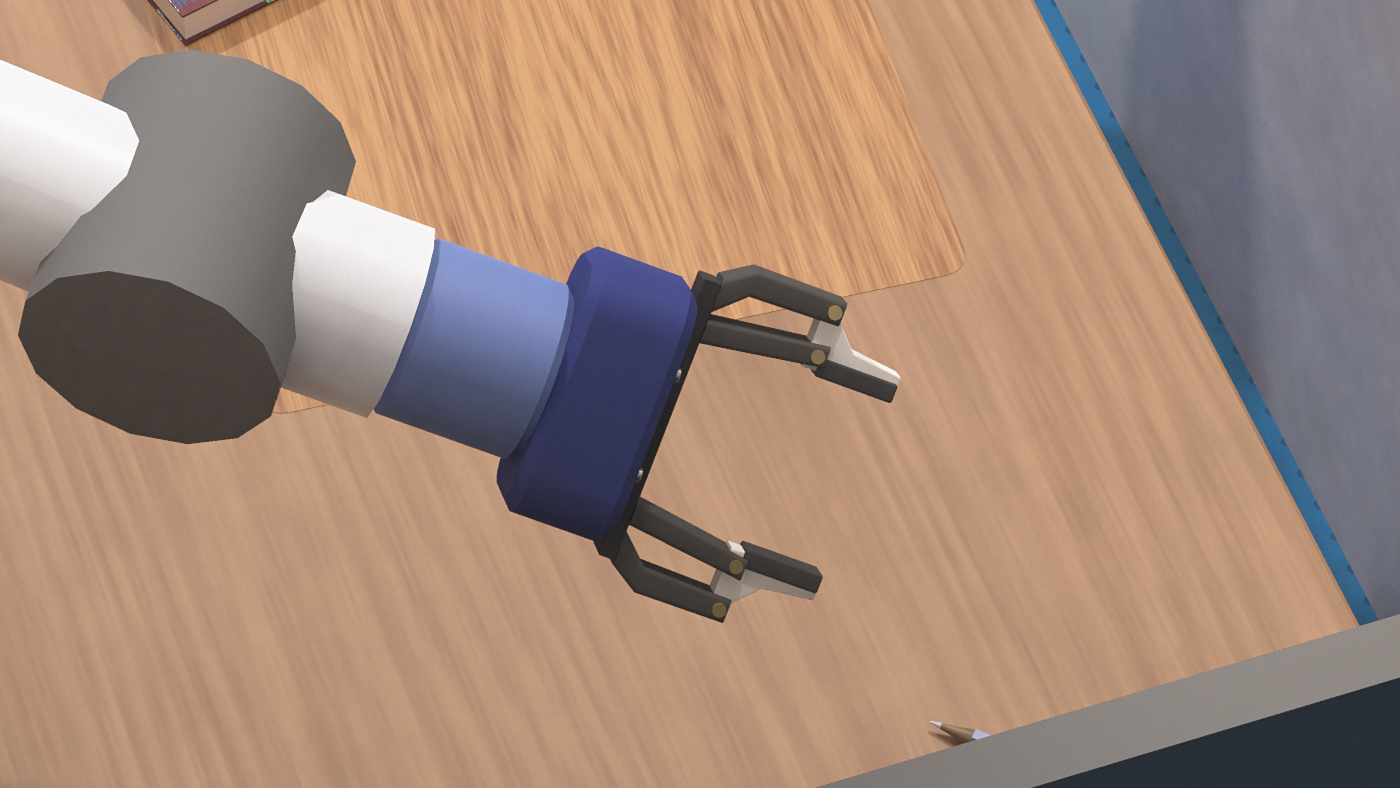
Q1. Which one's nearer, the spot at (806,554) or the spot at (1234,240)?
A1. spot at (806,554)

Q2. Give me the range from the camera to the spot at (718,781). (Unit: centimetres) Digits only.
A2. 194

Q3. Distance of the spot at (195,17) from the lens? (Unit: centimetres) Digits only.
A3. 213

